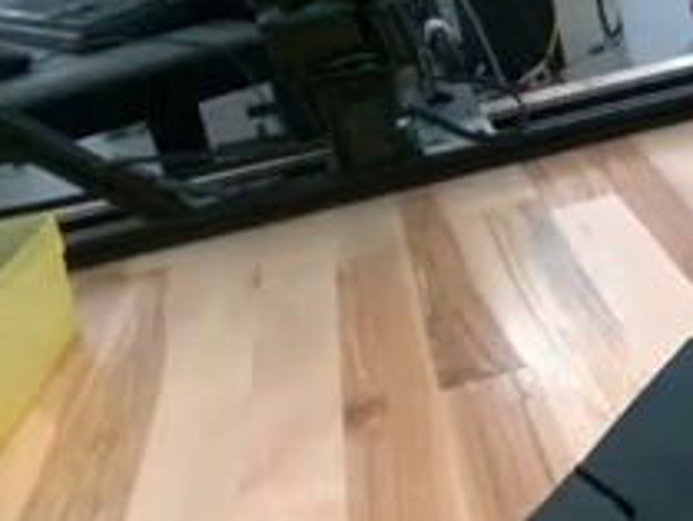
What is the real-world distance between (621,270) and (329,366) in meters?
0.154

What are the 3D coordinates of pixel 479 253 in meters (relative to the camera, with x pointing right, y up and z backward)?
(0.076, 0.004, -0.619)

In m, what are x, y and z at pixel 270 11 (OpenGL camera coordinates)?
(-0.046, 0.159, -0.716)

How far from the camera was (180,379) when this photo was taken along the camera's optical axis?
57.2 centimetres

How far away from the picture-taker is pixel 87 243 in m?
0.775

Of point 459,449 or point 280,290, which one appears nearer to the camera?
point 459,449

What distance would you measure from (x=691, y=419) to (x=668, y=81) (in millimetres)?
763

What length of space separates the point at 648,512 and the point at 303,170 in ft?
2.453

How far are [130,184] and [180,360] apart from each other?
8.34 inches

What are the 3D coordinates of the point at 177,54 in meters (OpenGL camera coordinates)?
(-0.160, 0.205, -1.136)

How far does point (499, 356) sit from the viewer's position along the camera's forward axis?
0.499 metres

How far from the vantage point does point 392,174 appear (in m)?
0.759

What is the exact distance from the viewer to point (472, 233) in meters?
0.650

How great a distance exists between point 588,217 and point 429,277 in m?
0.102

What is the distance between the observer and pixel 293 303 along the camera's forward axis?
62.5 centimetres

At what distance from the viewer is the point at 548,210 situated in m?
0.652

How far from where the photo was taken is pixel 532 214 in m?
0.653

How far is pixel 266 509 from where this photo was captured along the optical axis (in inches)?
17.35

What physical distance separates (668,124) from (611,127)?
0.042 meters
